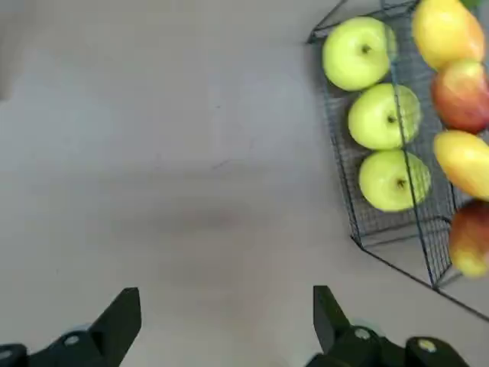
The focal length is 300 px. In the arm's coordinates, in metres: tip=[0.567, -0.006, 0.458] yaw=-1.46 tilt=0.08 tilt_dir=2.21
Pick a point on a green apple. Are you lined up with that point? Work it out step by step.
Green apple: pixel (357, 49)
Going straight down, the gripper lands at: (257, 177)
Error right in the image ≈ 0.155 m
Error up in the image ≈ 0.209 m
Image right, in the arm's axes = (cos(yaw), sin(yaw)) = (cos(-1.46), sin(-1.46)) = (0.111, -0.994)
Image up, in the arm's axes = (-sin(yaw), cos(yaw)) = (0.994, 0.111)
Move = error right × image right + error up × image up = 0.155 × (0.111, -0.994) + 0.209 × (0.994, 0.111) = (0.225, -0.131) m
Goal = tip + move = (0.567, -0.006) + (0.225, -0.131) = (0.792, -0.137) m
Length of the move = √(0.225² + (-0.131)²) = 0.260 m
Lined up (within 0.02 m)? 0.260 ≥ 0.02, so no
